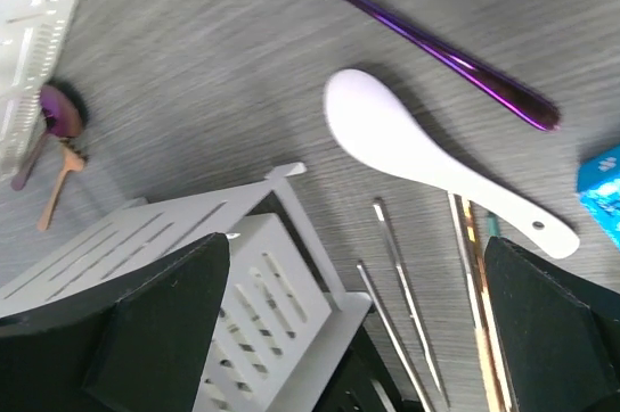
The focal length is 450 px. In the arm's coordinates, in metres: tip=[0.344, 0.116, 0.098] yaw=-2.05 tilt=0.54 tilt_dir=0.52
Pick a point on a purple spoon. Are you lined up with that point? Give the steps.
Purple spoon: pixel (473, 71)
Going straight down, the gripper lands at: (426, 154)
Offset right in the picture ≈ 0.013 m
Offset up in the picture ≈ 0.037 m
Picture right, in the arm's axes = (cos(yaw), sin(yaw)) = (cos(-2.05), sin(-2.05)) = (-0.461, -0.887)
Picture up, in the arm's axes = (-sin(yaw), cos(yaw)) = (0.887, -0.461)
Move = offset right * picture right + offset up * picture up = 0.013 * (-0.461, -0.887) + 0.037 * (0.887, -0.461) = (0.027, -0.029) m
Goal = tip + move = (0.344, 0.116) + (0.027, -0.029) = (0.371, 0.087) m
Distance to move = sqrt(0.027^2 + (-0.029)^2) = 0.040 m
Lined up (within 0.02 m)? 0.040 >= 0.02, so no
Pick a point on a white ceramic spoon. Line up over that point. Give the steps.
White ceramic spoon: pixel (373, 126)
Going straight down, the gripper lands at: (426, 154)
Offset right in the picture ≈ -0.024 m
Offset up in the picture ≈ 0.010 m
Picture right, in the arm's axes = (cos(yaw), sin(yaw)) = (cos(-2.05), sin(-2.05)) = (-0.461, -0.887)
Picture up, in the arm's axes = (-sin(yaw), cos(yaw)) = (0.887, -0.461)
Move = offset right * picture right + offset up * picture up = -0.024 * (-0.461, -0.887) + 0.010 * (0.887, -0.461) = (0.020, 0.017) m
Goal = tip + move = (0.344, 0.116) + (0.020, 0.017) = (0.364, 0.133) m
Distance to move = sqrt(0.020^2 + 0.017^2) = 0.026 m
Lined up before the move (within 0.02 m)? 0.026 >= 0.02, so no
